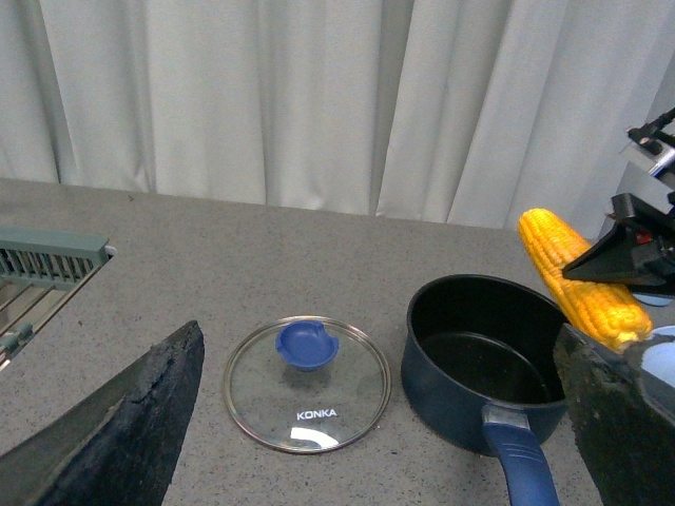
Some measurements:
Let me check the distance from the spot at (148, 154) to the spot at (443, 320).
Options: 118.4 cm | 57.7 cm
57.7 cm
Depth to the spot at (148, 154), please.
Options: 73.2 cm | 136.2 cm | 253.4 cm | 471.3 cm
73.2 cm
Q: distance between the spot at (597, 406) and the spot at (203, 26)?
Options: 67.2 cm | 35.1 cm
67.2 cm
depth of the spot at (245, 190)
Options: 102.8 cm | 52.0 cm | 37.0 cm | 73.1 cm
73.1 cm
